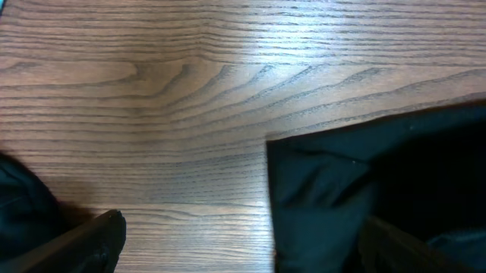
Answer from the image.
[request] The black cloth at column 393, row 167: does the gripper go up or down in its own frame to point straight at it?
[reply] down
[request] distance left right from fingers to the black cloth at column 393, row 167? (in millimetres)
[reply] 133 to the right
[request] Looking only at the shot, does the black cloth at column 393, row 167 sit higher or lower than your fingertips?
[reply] higher
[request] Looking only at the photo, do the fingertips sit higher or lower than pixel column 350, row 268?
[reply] higher
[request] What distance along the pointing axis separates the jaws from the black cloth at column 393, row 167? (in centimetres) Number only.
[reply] 11.3
